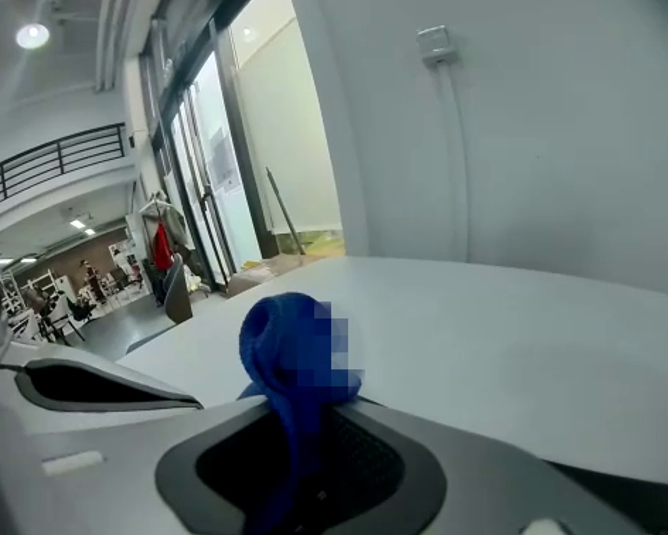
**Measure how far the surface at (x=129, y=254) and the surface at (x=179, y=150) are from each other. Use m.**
roughly 2.69 m

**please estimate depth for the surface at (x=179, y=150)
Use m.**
roughly 1.99 m

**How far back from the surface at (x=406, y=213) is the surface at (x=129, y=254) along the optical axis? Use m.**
roughly 2.54 m

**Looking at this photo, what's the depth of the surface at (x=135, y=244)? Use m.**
roughly 2.88 m

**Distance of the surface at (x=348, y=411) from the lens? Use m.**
roughly 0.08 m

